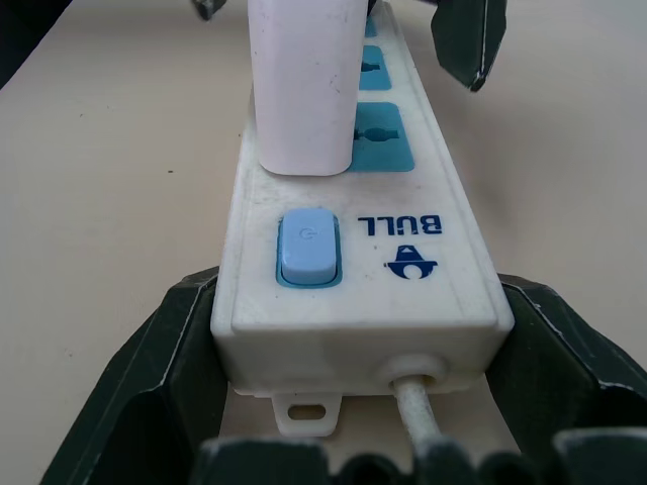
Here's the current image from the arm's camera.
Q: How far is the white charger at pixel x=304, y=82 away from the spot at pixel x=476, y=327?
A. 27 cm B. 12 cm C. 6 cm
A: C
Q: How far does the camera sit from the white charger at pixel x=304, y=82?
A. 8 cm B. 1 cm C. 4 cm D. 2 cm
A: A
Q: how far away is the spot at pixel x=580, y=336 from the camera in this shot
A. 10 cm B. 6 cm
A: B
